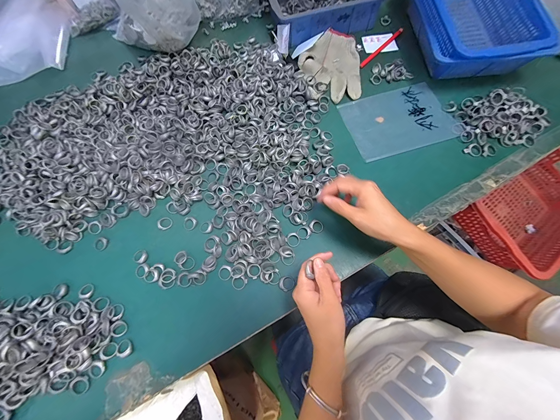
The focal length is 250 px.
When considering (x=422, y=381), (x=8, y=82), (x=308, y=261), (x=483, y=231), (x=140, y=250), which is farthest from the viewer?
(x=483, y=231)

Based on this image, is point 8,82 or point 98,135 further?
point 8,82

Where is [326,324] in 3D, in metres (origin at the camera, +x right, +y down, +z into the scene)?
(0.055, 0.134, 0.288)

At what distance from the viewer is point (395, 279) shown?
0.55m

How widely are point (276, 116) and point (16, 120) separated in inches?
21.94

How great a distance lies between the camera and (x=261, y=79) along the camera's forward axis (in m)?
0.52

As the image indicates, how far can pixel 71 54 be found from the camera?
0.61 metres

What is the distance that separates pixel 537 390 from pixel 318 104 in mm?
497

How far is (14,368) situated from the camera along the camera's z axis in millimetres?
326

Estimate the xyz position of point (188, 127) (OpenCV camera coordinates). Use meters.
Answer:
(-0.178, -0.161, 0.480)

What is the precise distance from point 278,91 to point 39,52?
2.020ft

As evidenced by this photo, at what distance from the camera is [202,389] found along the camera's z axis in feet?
1.18

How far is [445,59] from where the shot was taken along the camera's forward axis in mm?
467

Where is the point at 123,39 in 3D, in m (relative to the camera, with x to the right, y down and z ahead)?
(-0.386, -0.424, 0.609)

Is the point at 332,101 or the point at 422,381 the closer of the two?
the point at 422,381

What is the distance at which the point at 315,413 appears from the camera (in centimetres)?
30.1

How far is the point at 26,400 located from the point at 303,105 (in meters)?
0.65

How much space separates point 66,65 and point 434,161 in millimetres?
853

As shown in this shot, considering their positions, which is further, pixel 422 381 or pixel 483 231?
pixel 483 231

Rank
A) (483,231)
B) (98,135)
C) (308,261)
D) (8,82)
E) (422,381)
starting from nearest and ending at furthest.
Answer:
(422,381)
(308,261)
(98,135)
(8,82)
(483,231)

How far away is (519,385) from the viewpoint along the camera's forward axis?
0.19 meters

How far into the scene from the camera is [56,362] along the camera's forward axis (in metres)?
0.34

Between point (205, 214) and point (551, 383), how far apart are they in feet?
1.44
